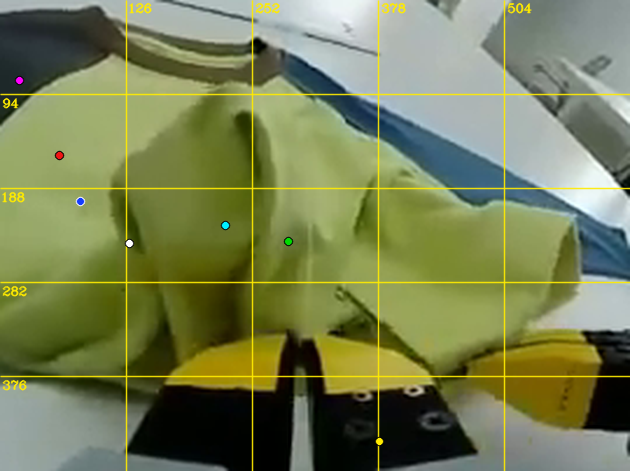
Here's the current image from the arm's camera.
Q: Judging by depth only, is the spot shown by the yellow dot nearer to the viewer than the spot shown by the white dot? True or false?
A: true
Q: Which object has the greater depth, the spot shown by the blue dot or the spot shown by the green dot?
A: spot shown by the blue dot
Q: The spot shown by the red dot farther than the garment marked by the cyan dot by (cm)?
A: 4.8
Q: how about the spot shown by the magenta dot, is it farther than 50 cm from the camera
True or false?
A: false
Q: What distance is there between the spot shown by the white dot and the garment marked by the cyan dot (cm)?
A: 2.7
